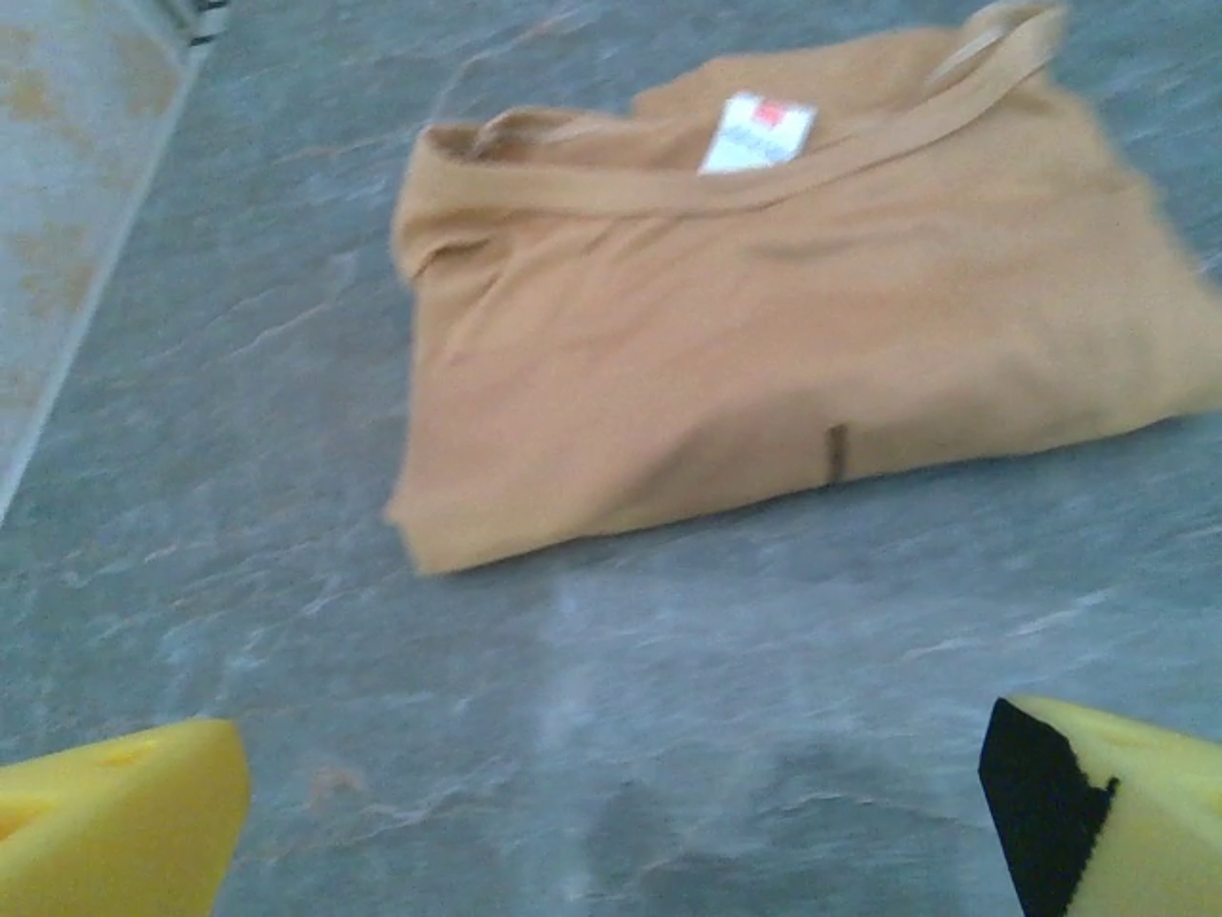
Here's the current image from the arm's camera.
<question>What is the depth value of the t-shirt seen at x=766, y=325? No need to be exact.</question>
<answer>202 millimeters</answer>
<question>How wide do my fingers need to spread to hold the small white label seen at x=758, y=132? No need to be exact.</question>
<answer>27 millimeters</answer>
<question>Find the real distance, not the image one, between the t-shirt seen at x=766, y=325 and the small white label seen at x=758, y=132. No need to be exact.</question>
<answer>66 millimeters</answer>
